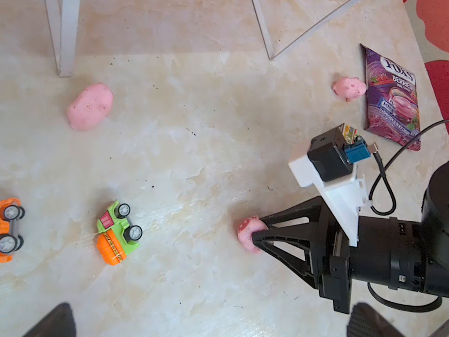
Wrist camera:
If this picture were projected onto a screen, which side would the pink pig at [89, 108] be on for the audience in front: left or right? Return JSON. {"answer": "left"}
Would pulling the pink pig to the left bring it closer to the centre of the photo? Return JSON. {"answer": "no"}
